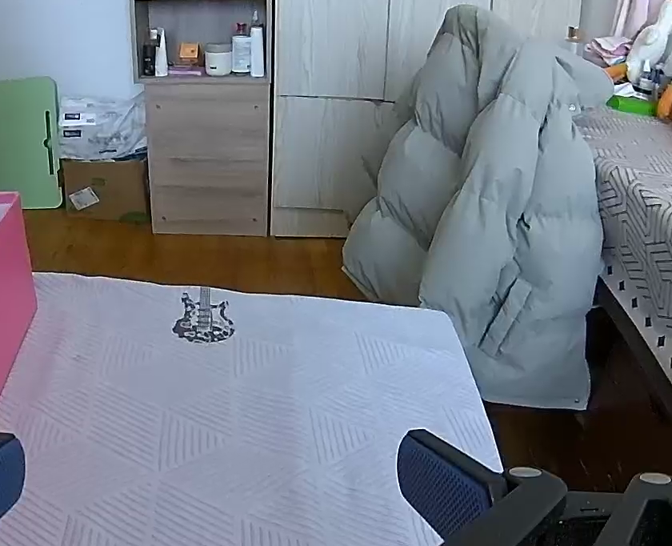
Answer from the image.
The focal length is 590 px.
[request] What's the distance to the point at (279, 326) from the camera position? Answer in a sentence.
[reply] The depth of the point at (279, 326) is 20.0 inches.
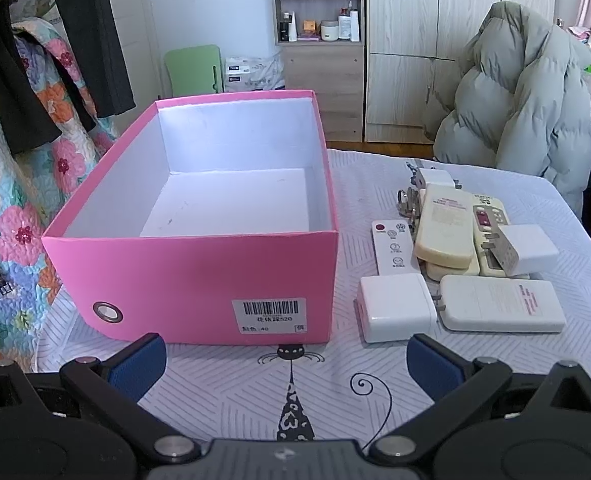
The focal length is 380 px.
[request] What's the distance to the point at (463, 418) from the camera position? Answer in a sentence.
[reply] The depth of the point at (463, 418) is 2.5 inches.
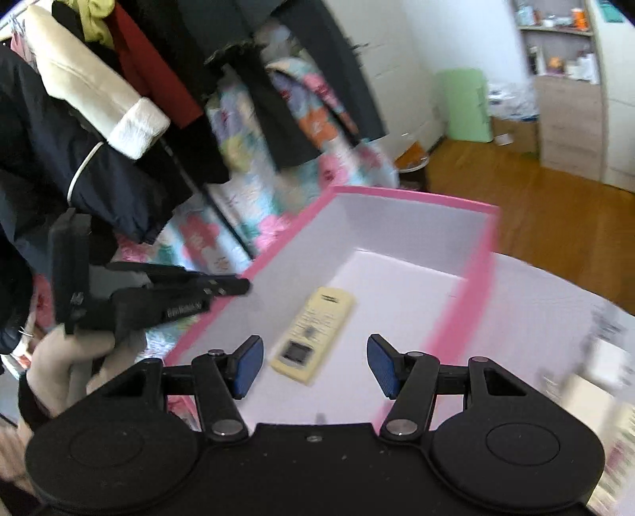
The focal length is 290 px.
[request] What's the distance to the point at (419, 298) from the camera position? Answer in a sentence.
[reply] The depth of the point at (419, 298) is 13.1 inches.
